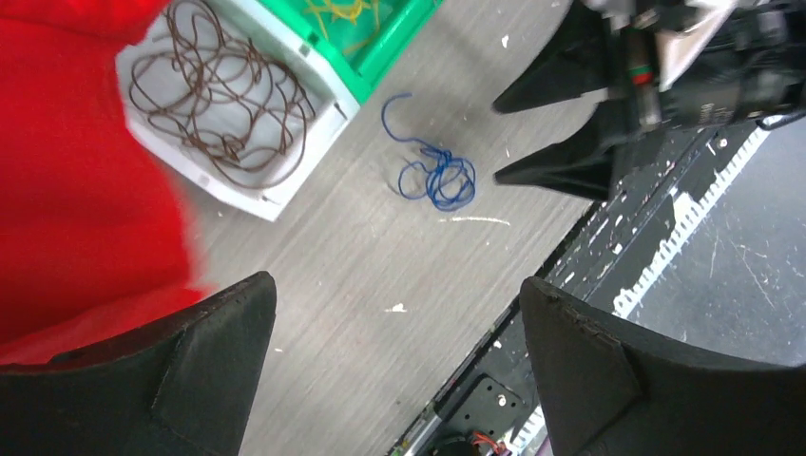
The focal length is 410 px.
[request] How far apart sideways are the gripper tips and the white plastic bin @ x=250, y=21, and in what direction?
A) left: 10cm
B) right: 10cm
[reply] A)
[request] Is the white fleck @ x=454, y=218 right of the gripper or left of it?
A) left
B) right
[reply] B)
[request] How much do the fingers need to go left or right to get in line with the glossy green plastic bin @ x=362, y=43?
A) left: 3cm
B) right: 3cm
[reply] A)
[request] For this image, determine the depth of the white plastic bin @ x=250, y=21.
A) 49cm
B) 28cm
[reply] B)
